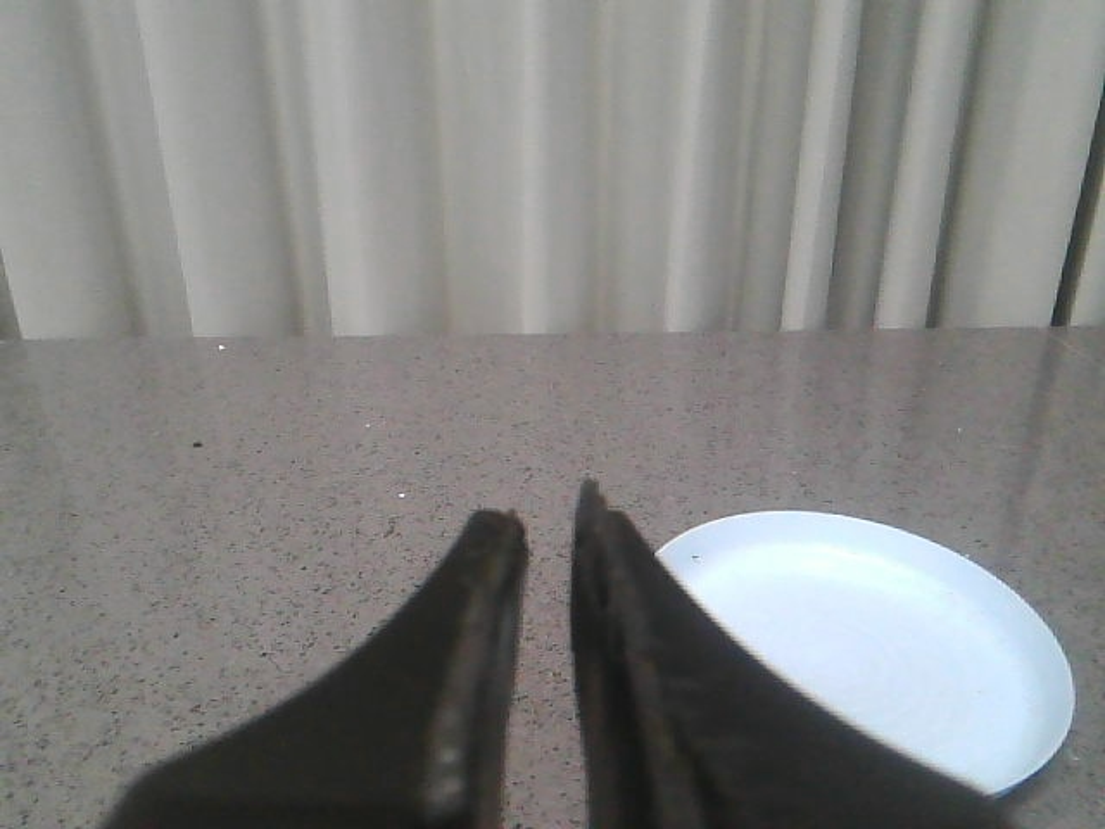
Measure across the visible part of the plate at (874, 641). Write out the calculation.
True span ~ 18.0 cm
Edges: (715, 520), (1065, 738)
Span in the image = sqrt((1065 - 715)**2 + (738 - 520)**2) = 412 px
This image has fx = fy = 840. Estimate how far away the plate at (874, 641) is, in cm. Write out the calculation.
Depth = focal length * true span / span in the image = 840 * 18.0 / 412 = 36.7 cm
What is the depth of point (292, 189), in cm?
75.2
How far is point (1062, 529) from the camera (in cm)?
47.8
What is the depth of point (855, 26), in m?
0.68
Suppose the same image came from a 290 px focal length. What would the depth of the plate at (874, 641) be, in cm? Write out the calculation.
Depth = focal length * true span / span in the image = 290 * 18.0 / 412 = 12.7 cm
